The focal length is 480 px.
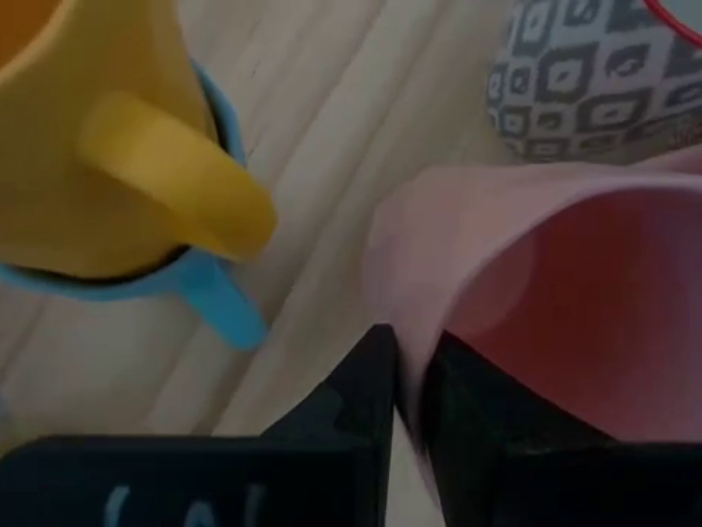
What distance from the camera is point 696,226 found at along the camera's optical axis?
0.109 metres

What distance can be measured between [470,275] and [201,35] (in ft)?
0.772

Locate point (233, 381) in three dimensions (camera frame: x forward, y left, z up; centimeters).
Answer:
(23.7, 5.8, -5.8)

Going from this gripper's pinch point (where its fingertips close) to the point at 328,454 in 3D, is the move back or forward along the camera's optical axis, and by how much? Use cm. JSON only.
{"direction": "back", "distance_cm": 7.4}

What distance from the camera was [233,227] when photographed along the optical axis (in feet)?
0.293

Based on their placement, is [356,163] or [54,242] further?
[356,163]

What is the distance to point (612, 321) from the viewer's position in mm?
141

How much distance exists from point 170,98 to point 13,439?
16.0 cm

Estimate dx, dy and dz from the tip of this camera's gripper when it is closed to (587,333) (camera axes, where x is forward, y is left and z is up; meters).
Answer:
(0.037, -0.061, -0.002)

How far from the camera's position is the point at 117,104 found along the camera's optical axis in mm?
83

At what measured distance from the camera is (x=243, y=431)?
0.192m

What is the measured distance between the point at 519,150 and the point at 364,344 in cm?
16.5

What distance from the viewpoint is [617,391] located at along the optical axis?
13.2 centimetres

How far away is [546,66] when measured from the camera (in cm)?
16.7

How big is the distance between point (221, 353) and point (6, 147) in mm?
174

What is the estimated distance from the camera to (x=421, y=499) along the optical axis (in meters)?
0.198

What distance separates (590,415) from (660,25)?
109 mm

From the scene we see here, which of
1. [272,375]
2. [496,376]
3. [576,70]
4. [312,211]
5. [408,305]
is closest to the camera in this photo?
[496,376]

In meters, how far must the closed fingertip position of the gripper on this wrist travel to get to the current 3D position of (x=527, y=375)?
0.061

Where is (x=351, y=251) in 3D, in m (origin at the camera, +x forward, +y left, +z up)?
(0.208, -0.001, 0.005)

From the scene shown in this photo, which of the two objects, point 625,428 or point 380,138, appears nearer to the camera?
point 625,428

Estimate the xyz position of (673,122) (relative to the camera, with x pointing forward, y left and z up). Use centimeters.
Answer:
(15.9, -11.2, 4.9)

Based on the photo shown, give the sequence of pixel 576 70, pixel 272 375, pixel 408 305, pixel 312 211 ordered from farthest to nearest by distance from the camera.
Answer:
pixel 312 211 → pixel 272 375 → pixel 576 70 → pixel 408 305

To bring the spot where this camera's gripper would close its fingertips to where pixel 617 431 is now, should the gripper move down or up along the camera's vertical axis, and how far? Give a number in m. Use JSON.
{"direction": "down", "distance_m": 0.026}

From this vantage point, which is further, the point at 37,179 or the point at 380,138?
the point at 380,138

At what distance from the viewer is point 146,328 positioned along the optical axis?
0.235m

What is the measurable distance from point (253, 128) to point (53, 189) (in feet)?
0.566
